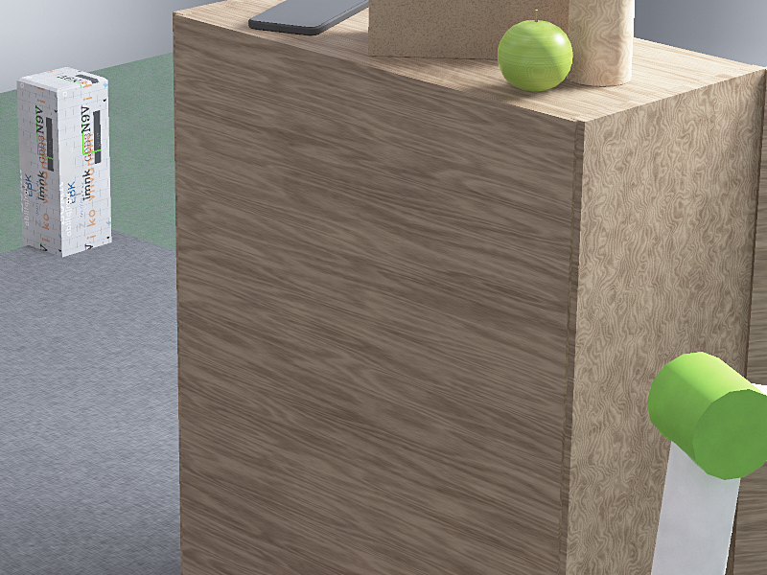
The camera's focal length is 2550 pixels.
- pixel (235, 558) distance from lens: 8.3 feet.
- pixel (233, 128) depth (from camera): 7.8 feet.
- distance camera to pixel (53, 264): 12.0 feet.
